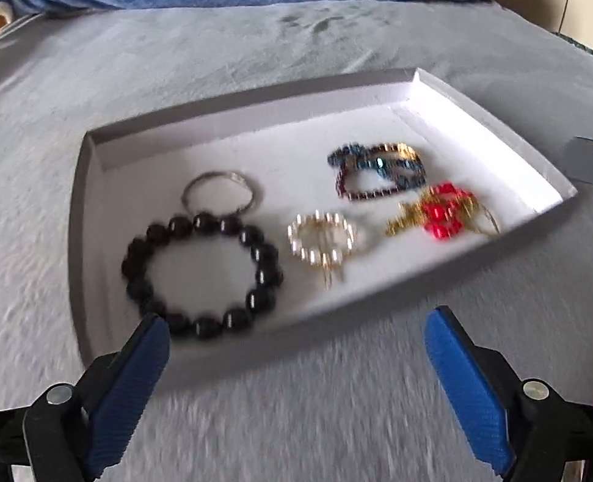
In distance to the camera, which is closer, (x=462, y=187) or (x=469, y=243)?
(x=469, y=243)

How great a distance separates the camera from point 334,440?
0.464 ft

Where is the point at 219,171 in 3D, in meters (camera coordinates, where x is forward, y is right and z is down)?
(0.253, -0.053, -0.047)

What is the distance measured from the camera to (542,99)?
38.3cm

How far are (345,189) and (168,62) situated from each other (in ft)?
1.01

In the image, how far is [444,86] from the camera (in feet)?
0.95

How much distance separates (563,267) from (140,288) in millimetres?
255

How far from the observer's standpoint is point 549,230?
0.21 meters

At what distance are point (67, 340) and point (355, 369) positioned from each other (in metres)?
0.14

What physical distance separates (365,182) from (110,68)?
36.9cm

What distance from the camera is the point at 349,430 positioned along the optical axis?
0.14 meters

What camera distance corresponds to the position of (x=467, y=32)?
577 mm

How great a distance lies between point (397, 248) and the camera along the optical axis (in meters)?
0.21

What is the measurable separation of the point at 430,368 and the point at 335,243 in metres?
0.09

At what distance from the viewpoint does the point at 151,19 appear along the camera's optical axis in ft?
1.88

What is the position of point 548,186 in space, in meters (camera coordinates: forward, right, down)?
(0.219, 0.177, -0.036)

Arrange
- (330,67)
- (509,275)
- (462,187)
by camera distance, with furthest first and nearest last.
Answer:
(330,67) > (462,187) > (509,275)

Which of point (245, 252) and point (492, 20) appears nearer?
point (245, 252)

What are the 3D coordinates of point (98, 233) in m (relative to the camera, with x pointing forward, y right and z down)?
(0.204, -0.119, -0.003)

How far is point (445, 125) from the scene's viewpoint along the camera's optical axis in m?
0.30

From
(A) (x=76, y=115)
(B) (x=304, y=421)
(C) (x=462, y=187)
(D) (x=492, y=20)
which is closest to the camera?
(B) (x=304, y=421)

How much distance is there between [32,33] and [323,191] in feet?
2.34

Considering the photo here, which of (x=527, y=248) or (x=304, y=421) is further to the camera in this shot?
(x=527, y=248)
